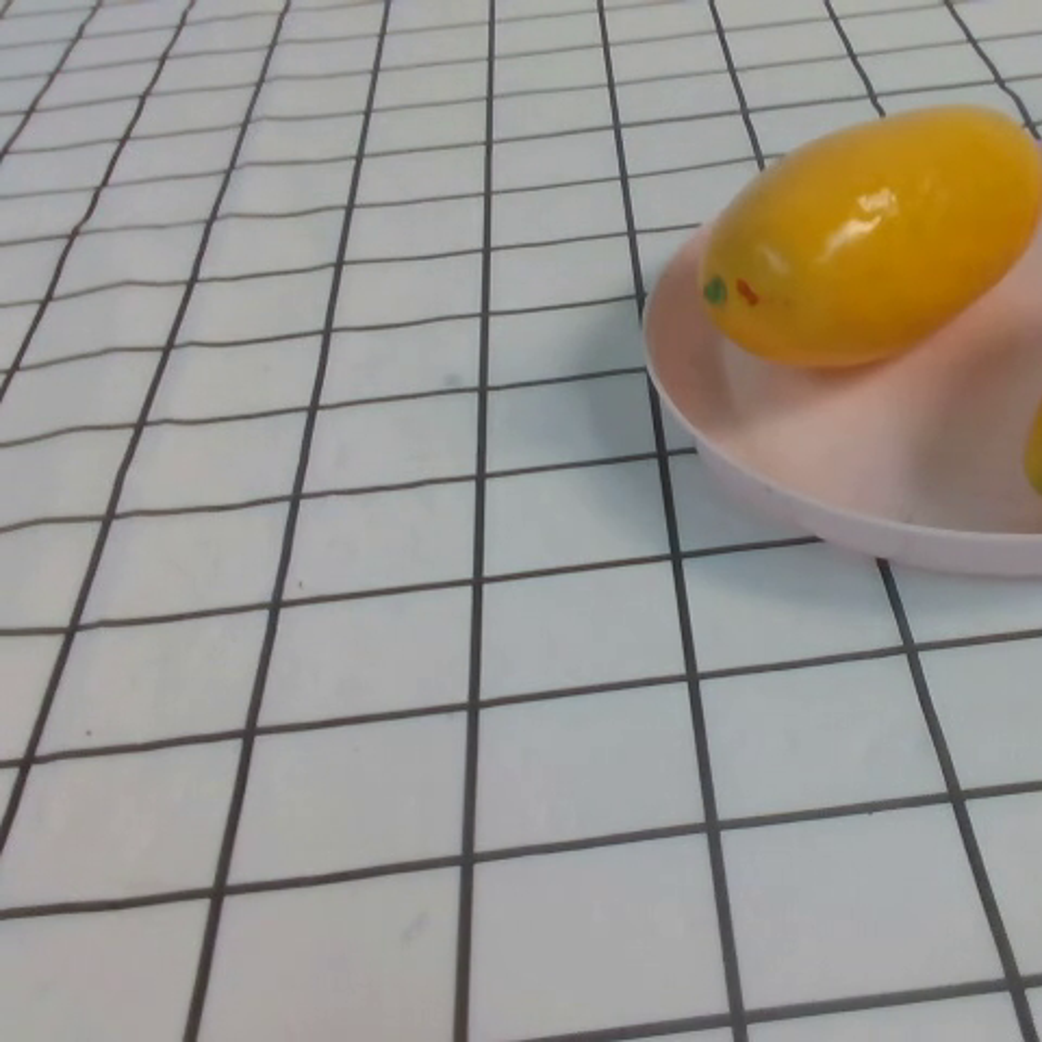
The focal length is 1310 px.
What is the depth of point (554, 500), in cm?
33.8
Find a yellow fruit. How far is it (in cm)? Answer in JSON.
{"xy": [865, 237], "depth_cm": 31.5}
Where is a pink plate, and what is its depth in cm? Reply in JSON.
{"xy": [891, 461], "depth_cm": 33.3}
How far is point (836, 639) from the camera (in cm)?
29.2
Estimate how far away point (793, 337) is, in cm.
32.2
